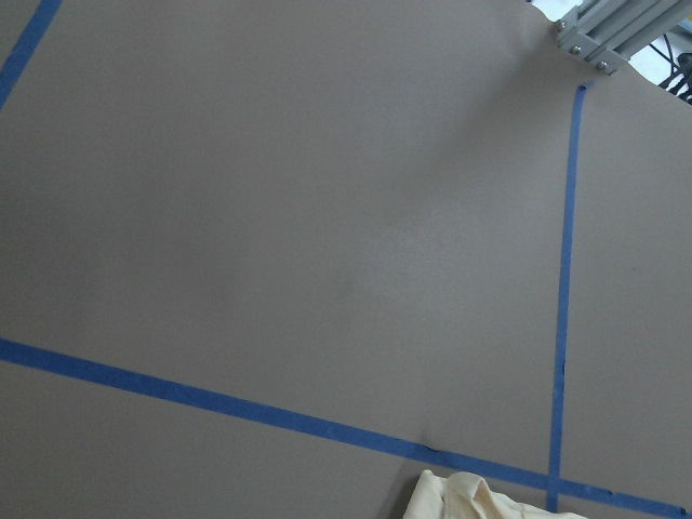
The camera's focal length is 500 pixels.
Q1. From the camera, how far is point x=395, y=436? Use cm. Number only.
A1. 30.9

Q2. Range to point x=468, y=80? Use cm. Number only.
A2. 41.6

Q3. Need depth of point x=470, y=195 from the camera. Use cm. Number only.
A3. 38.5

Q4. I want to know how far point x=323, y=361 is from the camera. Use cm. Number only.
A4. 30.4

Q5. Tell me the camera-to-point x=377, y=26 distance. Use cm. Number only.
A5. 39.5

